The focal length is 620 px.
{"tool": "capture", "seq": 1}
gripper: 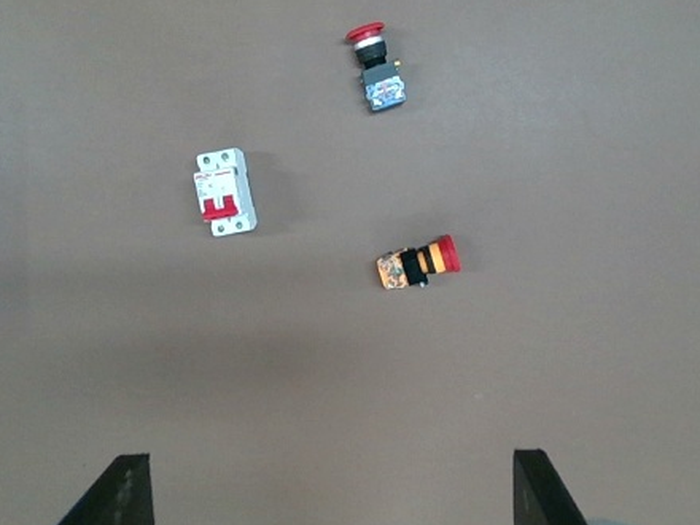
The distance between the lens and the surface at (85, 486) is 669 mm.
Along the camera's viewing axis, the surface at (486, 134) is 596 mm out.
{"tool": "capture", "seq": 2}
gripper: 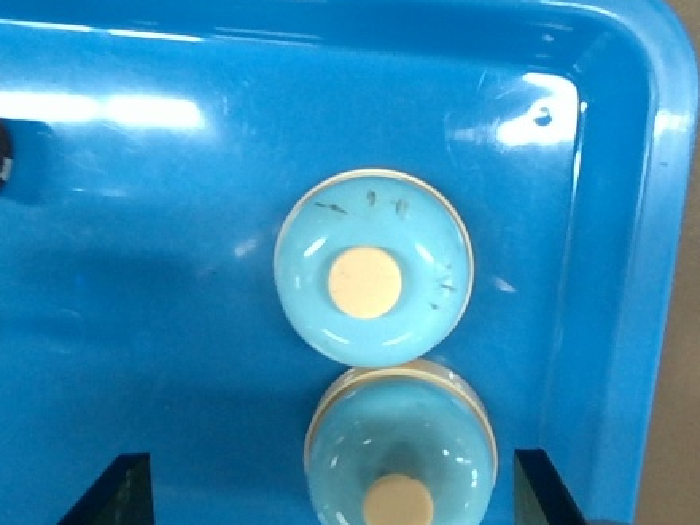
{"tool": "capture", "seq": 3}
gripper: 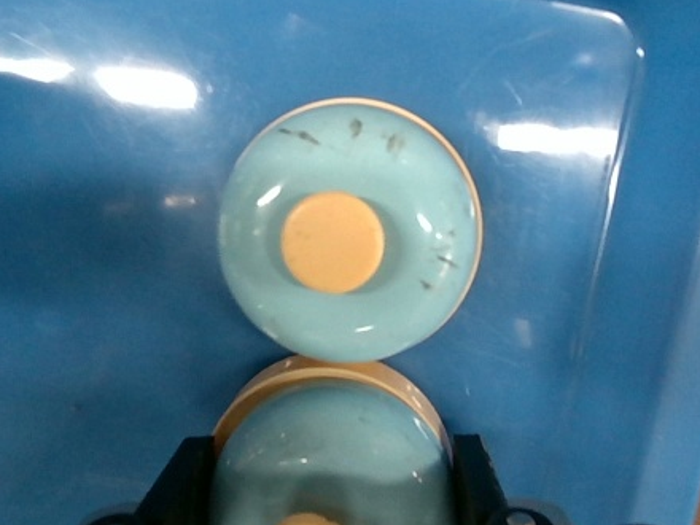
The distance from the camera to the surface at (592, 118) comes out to 151 mm.
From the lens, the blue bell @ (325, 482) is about 132 mm away.
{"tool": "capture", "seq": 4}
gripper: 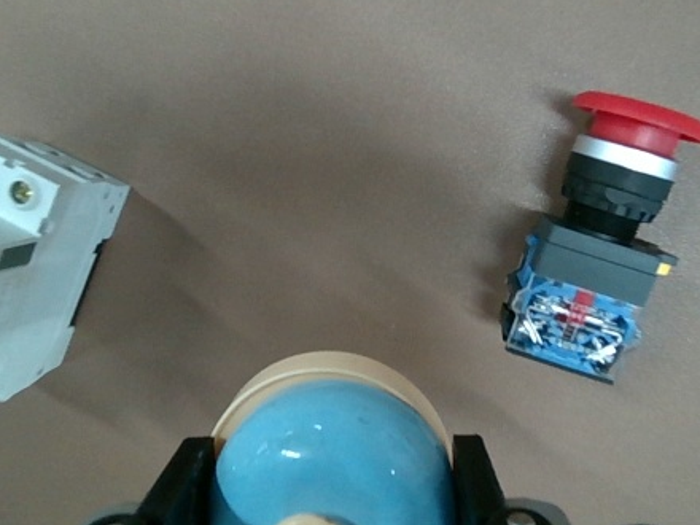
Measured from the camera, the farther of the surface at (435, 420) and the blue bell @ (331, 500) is the surface at (435, 420).
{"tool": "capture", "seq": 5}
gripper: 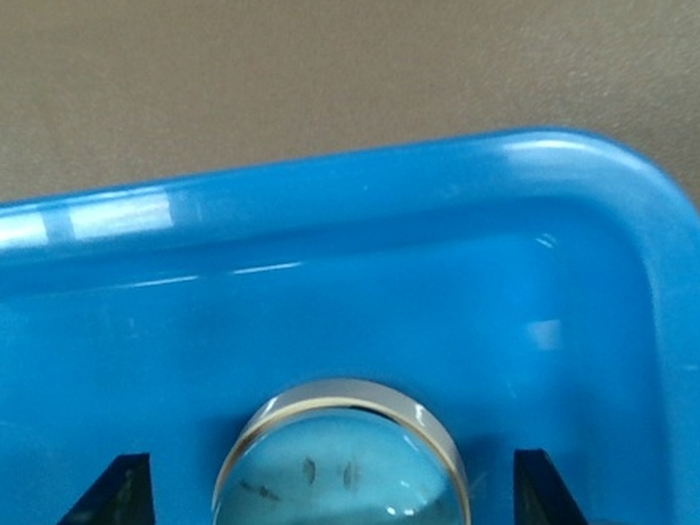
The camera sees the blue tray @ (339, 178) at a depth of 124 mm.
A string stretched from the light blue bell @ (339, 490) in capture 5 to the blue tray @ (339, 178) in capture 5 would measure 66 mm.
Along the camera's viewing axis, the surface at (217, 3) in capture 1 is 584 mm out.
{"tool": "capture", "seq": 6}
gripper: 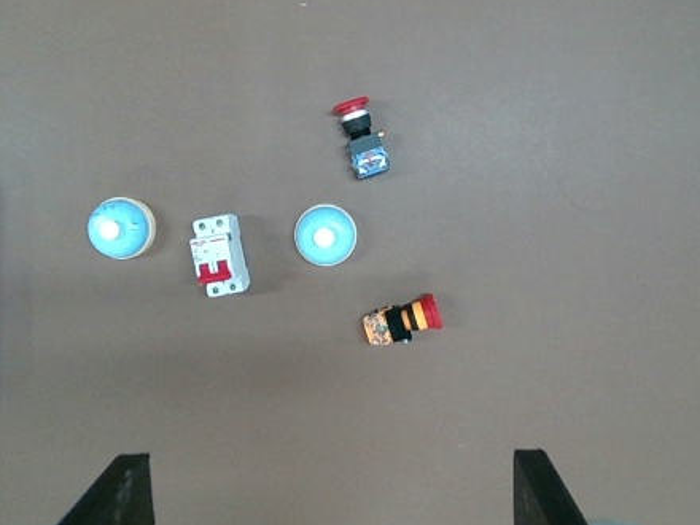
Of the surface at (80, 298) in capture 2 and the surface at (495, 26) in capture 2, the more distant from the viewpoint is the surface at (80, 298) in capture 2.
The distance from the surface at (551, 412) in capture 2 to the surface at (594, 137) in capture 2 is 92 mm.
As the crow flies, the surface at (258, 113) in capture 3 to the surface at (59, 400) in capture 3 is 98 mm.
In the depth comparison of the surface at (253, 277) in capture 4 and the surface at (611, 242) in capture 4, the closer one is the surface at (611, 242) in capture 4.
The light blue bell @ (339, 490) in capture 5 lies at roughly 132 mm from the camera.
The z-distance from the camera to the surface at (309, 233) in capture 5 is 135 mm.
